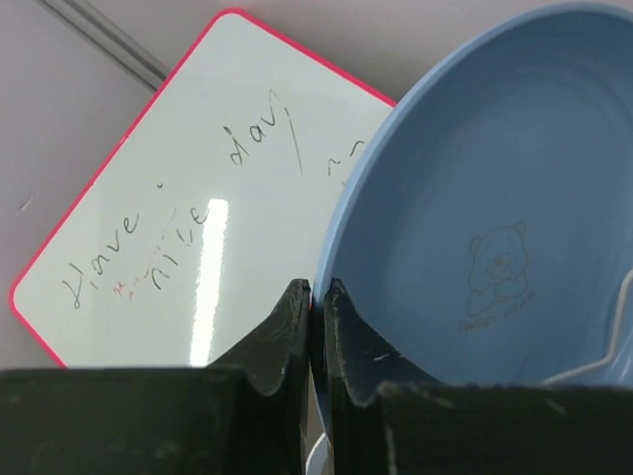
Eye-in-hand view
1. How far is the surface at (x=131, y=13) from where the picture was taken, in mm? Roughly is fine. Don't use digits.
Five hundred fifty-five millimetres.
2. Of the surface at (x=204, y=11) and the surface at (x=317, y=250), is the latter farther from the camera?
No.
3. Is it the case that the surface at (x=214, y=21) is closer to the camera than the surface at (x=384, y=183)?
No.
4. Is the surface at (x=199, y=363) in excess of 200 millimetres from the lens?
Yes.
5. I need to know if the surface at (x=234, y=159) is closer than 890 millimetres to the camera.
Yes.
